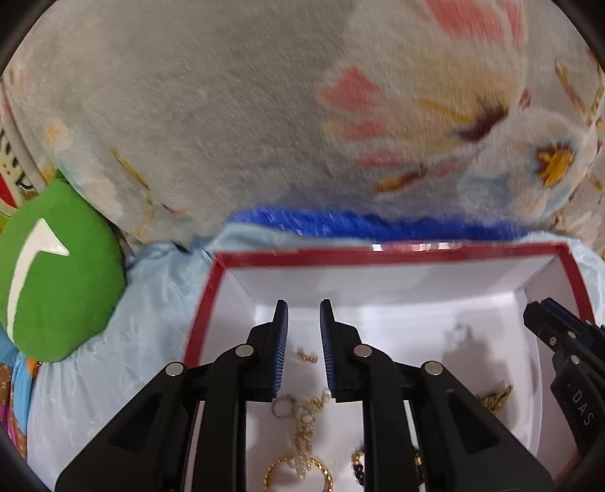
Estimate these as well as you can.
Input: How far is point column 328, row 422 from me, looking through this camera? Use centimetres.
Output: 15.2 cm
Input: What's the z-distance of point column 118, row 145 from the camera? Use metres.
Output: 0.174 m
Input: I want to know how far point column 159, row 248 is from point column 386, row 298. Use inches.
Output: 13.1 in
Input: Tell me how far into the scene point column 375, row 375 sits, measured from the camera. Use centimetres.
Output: 6.4 cm
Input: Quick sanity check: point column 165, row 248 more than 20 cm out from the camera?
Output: Yes
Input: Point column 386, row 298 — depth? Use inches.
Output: 7.9 in
